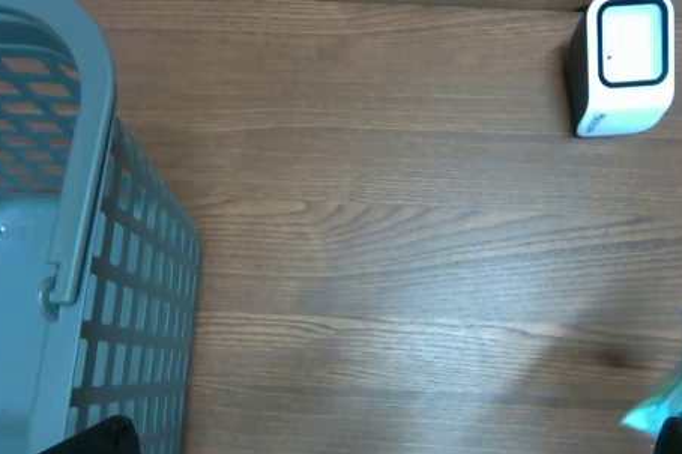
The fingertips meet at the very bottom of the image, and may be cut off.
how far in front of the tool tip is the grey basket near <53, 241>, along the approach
Roughly 0.135m ahead of the tips.
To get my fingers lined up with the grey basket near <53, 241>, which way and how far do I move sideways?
0.154m left or so.
